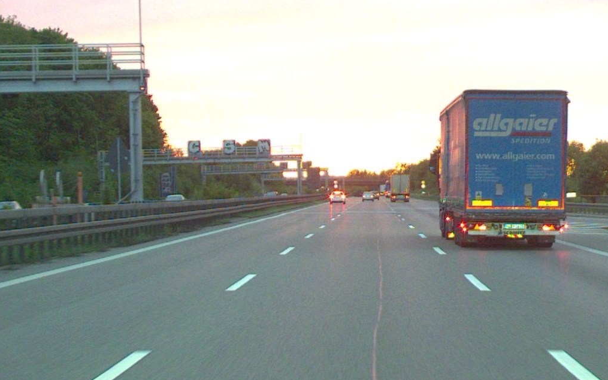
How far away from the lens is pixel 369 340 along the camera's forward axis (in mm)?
20797

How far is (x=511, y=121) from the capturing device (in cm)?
5051

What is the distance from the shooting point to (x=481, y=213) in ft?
173

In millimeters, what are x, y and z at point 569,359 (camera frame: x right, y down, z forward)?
(2379, 1512, 18332)

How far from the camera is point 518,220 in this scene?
50.6 m

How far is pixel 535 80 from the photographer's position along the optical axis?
5055 centimetres

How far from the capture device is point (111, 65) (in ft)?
253

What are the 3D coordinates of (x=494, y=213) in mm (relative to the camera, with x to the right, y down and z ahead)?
(4708, 579, 50572)

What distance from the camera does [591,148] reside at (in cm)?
5017

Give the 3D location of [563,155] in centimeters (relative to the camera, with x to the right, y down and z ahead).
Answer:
(640, -84, 5047)

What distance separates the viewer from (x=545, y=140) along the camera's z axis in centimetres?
5044

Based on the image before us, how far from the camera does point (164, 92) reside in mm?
77248
